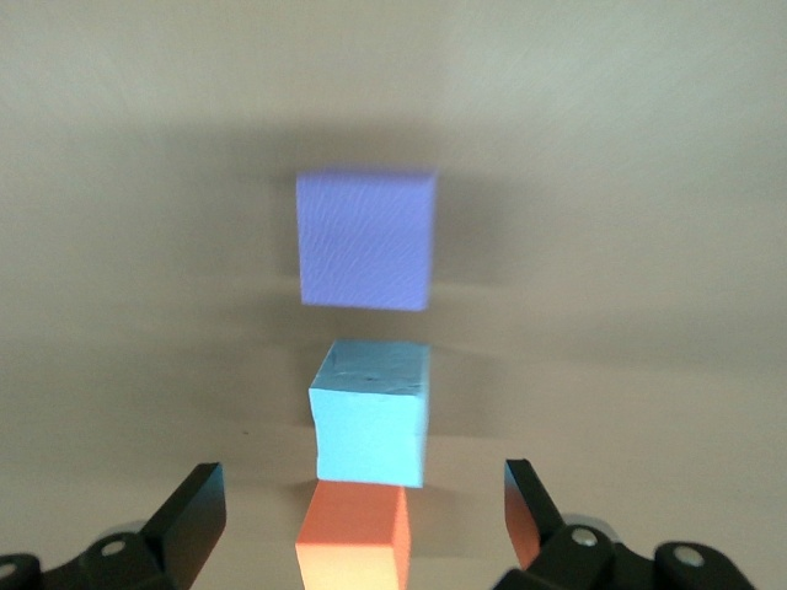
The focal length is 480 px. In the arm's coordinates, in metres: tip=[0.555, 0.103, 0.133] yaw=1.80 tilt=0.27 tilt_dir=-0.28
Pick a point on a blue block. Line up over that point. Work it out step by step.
Blue block: pixel (371, 413)
Spot straight below the gripper: (406, 317)
Error right in the image ≈ -0.011 m
Error up in the image ≈ -0.028 m
Image right, in the arm's axes = (cos(yaw), sin(yaw)) = (cos(1.80), sin(1.80)) = (-0.227, 0.974)
Image up, in the arm's axes = (-sin(yaw), cos(yaw)) = (-0.974, -0.227)
Move = error right * image right + error up * image up = -0.011 * (-0.227, 0.974) + (-0.028) * (-0.974, -0.227) = (0.030, -0.004) m
Goal = tip + move = (0.555, 0.103) + (0.030, -0.004) = (0.585, 0.099) m
Length of the move = sqrt(0.030^2 + (-0.004)^2) = 0.030 m
Lined up to begin with (within 0.02 m)? 0.030 >= 0.02, so no
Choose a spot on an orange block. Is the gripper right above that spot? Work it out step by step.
Orange block: pixel (354, 552)
Spot straight below the gripper: (406, 317)
Error right in the image ≈ -0.026 m
Error up in the image ≈ -0.132 m
Image right, in the arm's axes = (cos(yaw), sin(yaw)) = (cos(1.80), sin(1.80)) = (-0.227, 0.974)
Image up, in the arm's axes = (-sin(yaw), cos(yaw)) = (-0.974, -0.227)
Move = error right * image right + error up * image up = -0.026 * (-0.227, 0.974) + (-0.132) * (-0.974, -0.227) = (0.134, 0.005) m
Goal = tip + move = (0.555, 0.103) + (0.134, 0.005) = (0.689, 0.108) m
Length of the move = sqrt(0.134^2 + 0.005^2) = 0.134 m
Lined up (within 0.02 m)? 0.134 >= 0.02, so no
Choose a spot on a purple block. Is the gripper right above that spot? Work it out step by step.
Purple block: pixel (367, 237)
Spot straight below the gripper: (406, 317)
Error right in the image ≈ -0.011 m
Error up in the image ≈ 0.064 m
Image right, in the arm's axes = (cos(yaw), sin(yaw)) = (cos(1.80), sin(1.80)) = (-0.227, 0.974)
Image up, in the arm's axes = (-sin(yaw), cos(yaw)) = (-0.974, -0.227)
Move = error right * image right + error up * image up = -0.011 * (-0.227, 0.974) + 0.064 * (-0.974, -0.227) = (-0.060, -0.025) m
Goal = tip + move = (0.555, 0.103) + (-0.060, -0.025) = (0.495, 0.078) m
Length of the move = sqrt((-0.060)^2 + (-0.025)^2) = 0.065 m
Lined up (within 0.02 m)? 0.065 >= 0.02, so no
